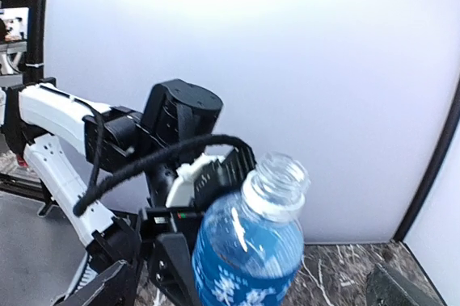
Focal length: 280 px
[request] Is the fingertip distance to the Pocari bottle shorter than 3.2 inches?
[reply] yes
